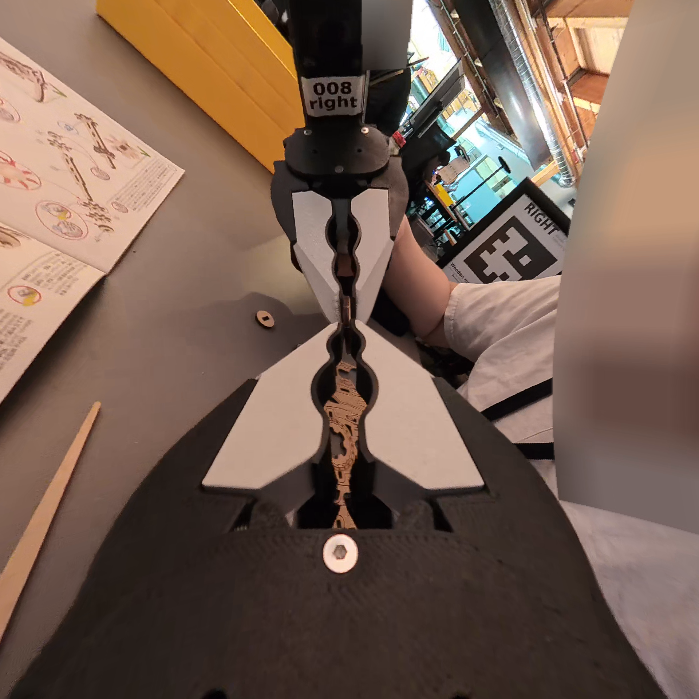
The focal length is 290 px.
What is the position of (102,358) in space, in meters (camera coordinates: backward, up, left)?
(-0.138, -0.004, 0.117)

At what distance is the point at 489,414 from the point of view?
12.71 inches

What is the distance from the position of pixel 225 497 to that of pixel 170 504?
1.1 cm

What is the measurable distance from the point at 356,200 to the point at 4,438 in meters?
0.200

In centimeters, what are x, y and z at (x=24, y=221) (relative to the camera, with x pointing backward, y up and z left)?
(-14.2, 6.2, 15.8)

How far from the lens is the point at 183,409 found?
153mm

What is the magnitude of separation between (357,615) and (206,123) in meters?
0.457

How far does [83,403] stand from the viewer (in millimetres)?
124

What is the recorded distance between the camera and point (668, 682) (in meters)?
0.171

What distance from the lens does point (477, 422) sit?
0.262ft

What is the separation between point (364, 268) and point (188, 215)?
0.163 metres

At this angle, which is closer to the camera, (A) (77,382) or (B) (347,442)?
(A) (77,382)

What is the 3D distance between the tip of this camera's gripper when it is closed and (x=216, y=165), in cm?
27.6

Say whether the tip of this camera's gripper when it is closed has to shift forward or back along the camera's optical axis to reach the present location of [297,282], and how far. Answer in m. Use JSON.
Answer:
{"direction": "forward", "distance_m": 0.150}

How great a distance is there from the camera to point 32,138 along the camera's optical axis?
170 mm

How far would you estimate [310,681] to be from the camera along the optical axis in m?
0.038

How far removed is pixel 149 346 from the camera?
15.8 centimetres

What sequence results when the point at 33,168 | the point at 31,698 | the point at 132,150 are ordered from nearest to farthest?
the point at 31,698, the point at 33,168, the point at 132,150

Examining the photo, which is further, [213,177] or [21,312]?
[213,177]

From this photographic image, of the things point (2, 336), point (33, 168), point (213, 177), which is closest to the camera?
point (2, 336)

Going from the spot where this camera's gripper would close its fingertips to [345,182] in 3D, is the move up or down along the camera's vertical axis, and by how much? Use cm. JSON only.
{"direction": "up", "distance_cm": 9.9}

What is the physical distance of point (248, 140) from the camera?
1.225ft

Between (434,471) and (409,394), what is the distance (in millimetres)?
26

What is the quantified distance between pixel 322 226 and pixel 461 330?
297mm

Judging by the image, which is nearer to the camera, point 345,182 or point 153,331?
point 153,331

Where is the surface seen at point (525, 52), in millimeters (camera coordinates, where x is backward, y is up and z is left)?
(-4270, 4322, -2563)

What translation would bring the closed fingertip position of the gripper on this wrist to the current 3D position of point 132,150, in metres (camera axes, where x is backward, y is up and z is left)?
(-0.075, 0.140, 0.168)
